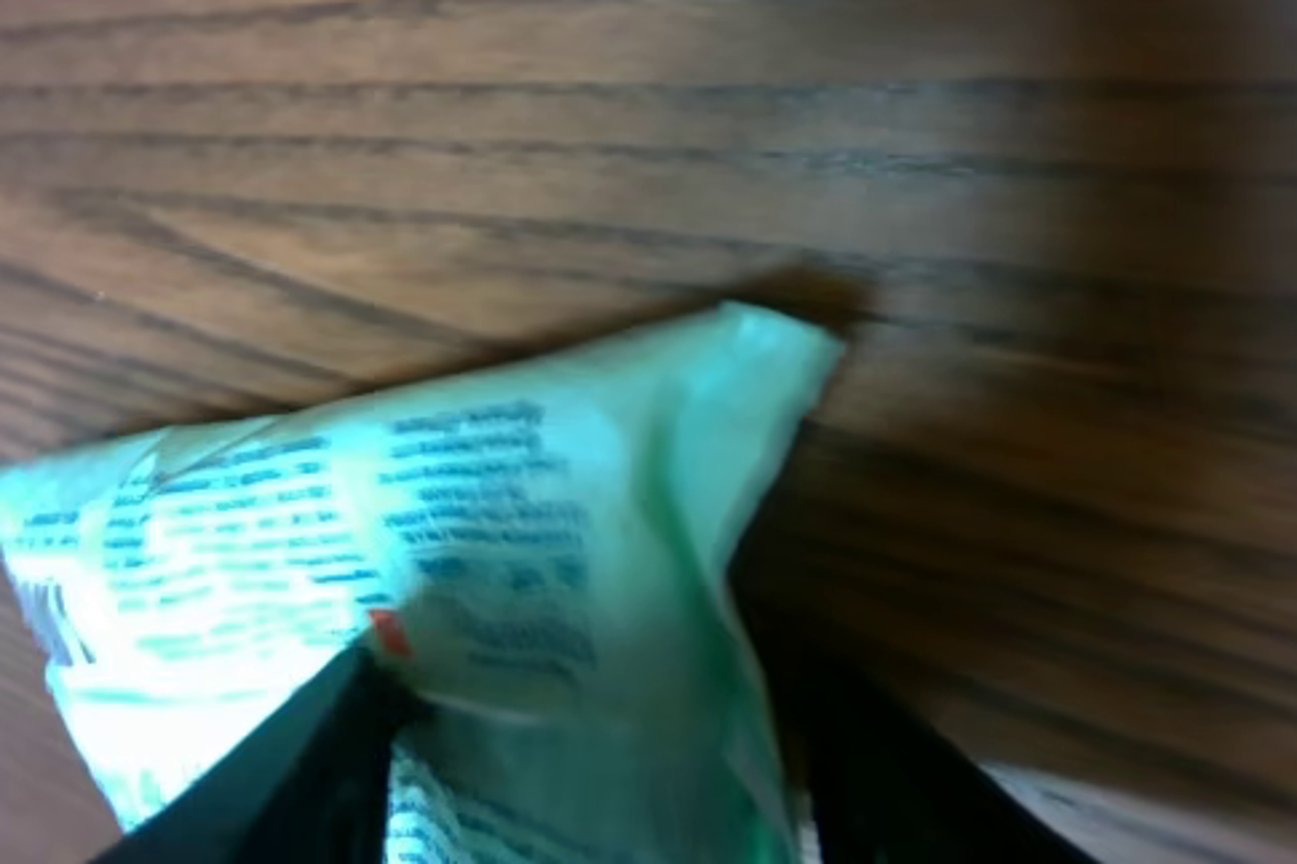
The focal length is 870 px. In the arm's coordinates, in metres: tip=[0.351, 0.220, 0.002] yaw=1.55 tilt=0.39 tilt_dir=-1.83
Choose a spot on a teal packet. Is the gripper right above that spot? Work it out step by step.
Teal packet: at (485, 517)
Where the gripper would land: (621, 697)
Gap right in the picture ≈ -0.010 m
Gap up in the picture ≈ 0.024 m
Picture right, in the arm's axes = (cos(yaw), sin(yaw)) = (cos(1.55), sin(1.55)) = (0.021, 1.000)
Picture up, in the arm's axes = (-sin(yaw), cos(yaw)) = (-1.000, 0.021)
Move = gap right × picture right + gap up × picture up = -0.010 × (0.021, 1.000) + 0.024 × (-1.000, 0.021) = (-0.024, -0.009) m
Goal = tip + move = (0.351, 0.220) + (-0.024, -0.009) = (0.327, 0.211) m
Length of the move = √((-0.024)² + (-0.009)²) = 0.026 m
Lined up (within 0.02 m)? 0.026 ≥ 0.02, so no
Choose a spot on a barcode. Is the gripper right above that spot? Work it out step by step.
Barcode: at (38, 595)
Where the gripper would land: (621, 697)
Gap right in the picture ≈ -0.081 m
Gap up in the picture ≈ -0.002 m
Picture right, in the arm's axes = (cos(yaw), sin(yaw)) = (cos(1.55), sin(1.55)) = (0.021, 1.000)
Picture up, in the arm's axes = (-sin(yaw), cos(yaw)) = (-1.000, 0.021)
Move = gap right × picture right + gap up × picture up = -0.081 × (0.021, 1.000) + (-0.002) × (-1.000, 0.021) = (0.000, -0.081) m
Goal = tip + move = (0.351, 0.220) + (0.000, -0.081) = (0.351, 0.139) m
Length of the move = √(0.000² + (-0.081)²) = 0.081 m
Lined up (within 0.02 m)? 0.081 ≥ 0.02, so no
